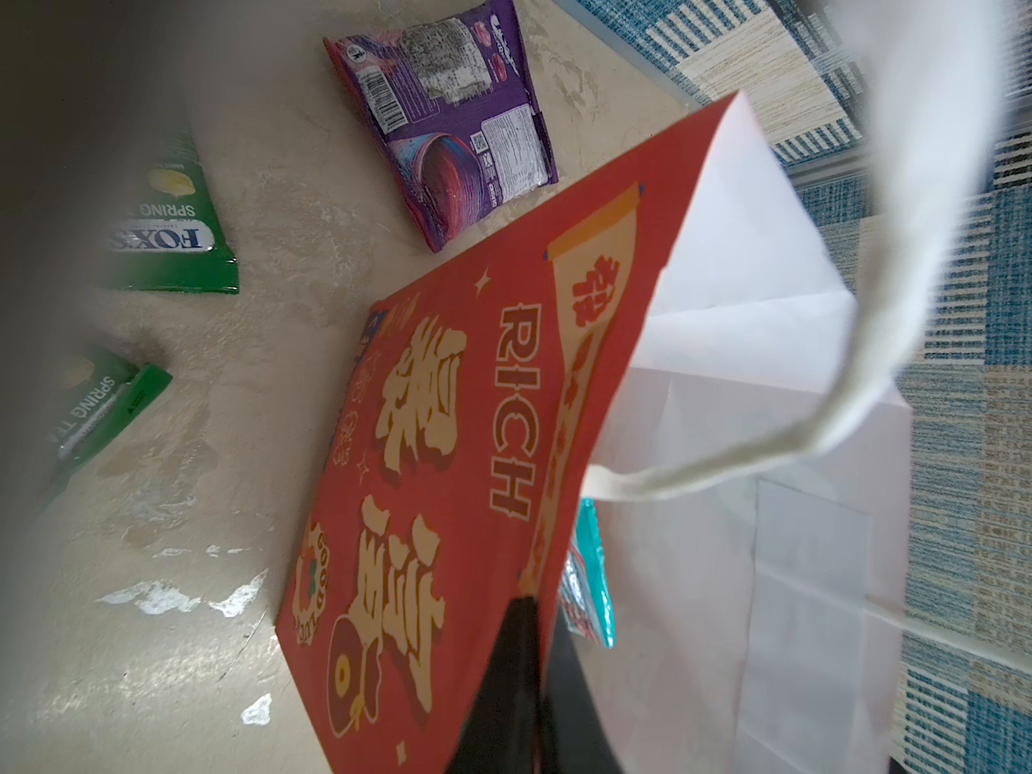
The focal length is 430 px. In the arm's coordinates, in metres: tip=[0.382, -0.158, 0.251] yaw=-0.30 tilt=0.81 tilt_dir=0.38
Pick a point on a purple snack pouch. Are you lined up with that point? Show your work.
Purple snack pouch: at (439, 82)
Going straight down, the gripper lands at: (452, 570)
Offset right in the image ≈ 0.082 m (measured parallel to the ground, though from here the point appears left of the landing spot)
Offset up in the image ≈ 0.242 m
Image right, in the arm's axes = (cos(yaw), sin(yaw)) = (cos(-0.30), sin(-0.30)) = (0.955, -0.296)
Image up, in the arm's axes = (-sin(yaw), cos(yaw)) = (0.296, 0.955)
Move = offset right × image right + offset up × image up = 0.082 × (0.955, -0.296) + 0.242 × (0.296, 0.955) = (0.150, 0.207) m
Goal = tip + move = (0.382, -0.158) + (0.150, 0.207) = (0.532, 0.049) m
Length of the move = √(0.150² + 0.207²) = 0.256 m
Lined up (within 0.02 m)? 0.256 ≥ 0.02, so no
